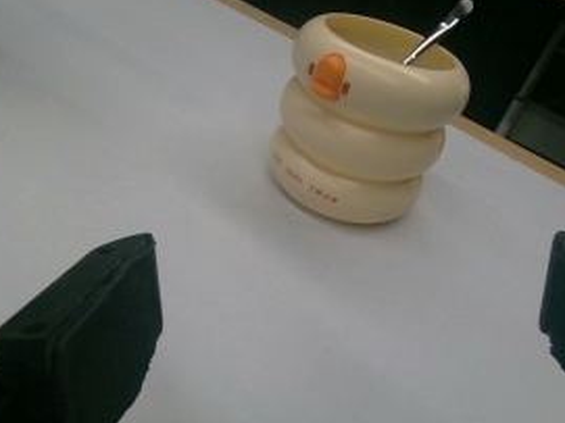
what is distance of the spot at pixel (x=226, y=390) to the camera
No need to be exact. -> roughly 7 inches
What's the depth to the cream holder at (x=370, y=121)? No need to be exact. -> roughly 9 inches
closer one? the spot at pixel (x=259, y=403) / the spot at pixel (x=484, y=221) -> the spot at pixel (x=259, y=403)
From where the camera stands, is the spot at pixel (x=23, y=213) or the spot at pixel (x=53, y=299) closer? -> the spot at pixel (x=53, y=299)
Give the 3D distance separating the spot at pixel (x=226, y=390) and the cream holder at (x=370, y=121). No need to be exact. -> roughly 6 inches
Report the depth value at the spot at pixel (x=545, y=151). No need to be exact. -> roughly 64 inches
how far apart the spot at pixel (x=23, y=213) and the spot at pixel (x=484, y=221)
No need to be exact. -> roughly 11 inches
The spot at pixel (x=482, y=280) and the spot at pixel (x=53, y=299): distance? No need to be exact. -> roughly 10 inches
